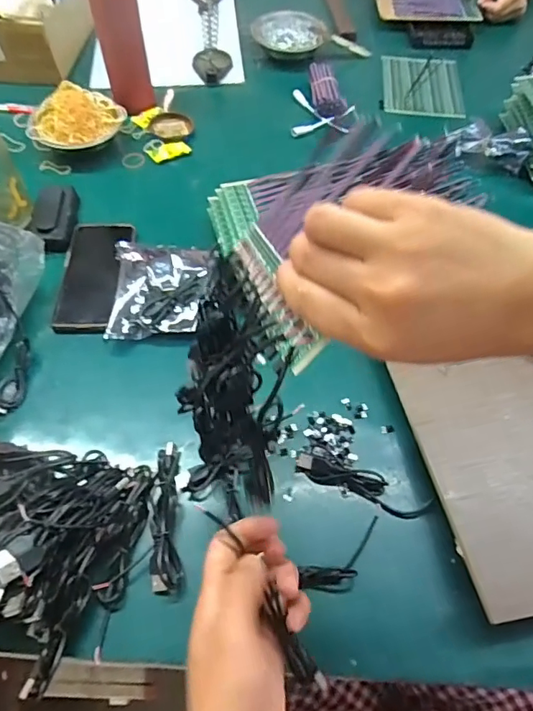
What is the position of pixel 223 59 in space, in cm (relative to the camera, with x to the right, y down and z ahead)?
(-7.1, -48.9, 83.0)

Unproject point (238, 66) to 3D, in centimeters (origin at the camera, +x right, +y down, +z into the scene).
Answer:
(-4.7, -48.4, 84.2)

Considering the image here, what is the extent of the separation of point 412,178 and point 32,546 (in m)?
0.55

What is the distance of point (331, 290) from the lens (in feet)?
0.75

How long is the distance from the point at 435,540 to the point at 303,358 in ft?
0.89

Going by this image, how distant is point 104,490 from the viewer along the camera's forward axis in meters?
0.42

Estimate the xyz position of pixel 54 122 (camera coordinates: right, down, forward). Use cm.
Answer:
(-28.8, -31.8, 68.6)

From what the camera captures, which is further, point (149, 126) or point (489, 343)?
point (149, 126)

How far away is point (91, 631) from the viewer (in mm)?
381

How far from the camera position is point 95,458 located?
17.83 inches

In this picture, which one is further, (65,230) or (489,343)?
(65,230)

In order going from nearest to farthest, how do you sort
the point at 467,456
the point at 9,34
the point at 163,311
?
the point at 467,456 → the point at 163,311 → the point at 9,34

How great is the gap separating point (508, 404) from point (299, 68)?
682 mm

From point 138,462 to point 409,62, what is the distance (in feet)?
2.66

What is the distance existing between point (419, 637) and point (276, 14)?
94.6 centimetres

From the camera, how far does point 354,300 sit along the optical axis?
22.1 centimetres

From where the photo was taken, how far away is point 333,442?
0.48 m

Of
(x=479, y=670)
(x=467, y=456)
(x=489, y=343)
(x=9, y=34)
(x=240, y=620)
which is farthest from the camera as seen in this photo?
(x=9, y=34)

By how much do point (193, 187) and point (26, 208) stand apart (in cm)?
21.5

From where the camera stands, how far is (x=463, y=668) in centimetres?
37.9

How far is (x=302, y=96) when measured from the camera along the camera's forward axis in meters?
0.79

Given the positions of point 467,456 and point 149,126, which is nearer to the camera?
point 467,456

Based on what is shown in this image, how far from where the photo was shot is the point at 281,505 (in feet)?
1.46
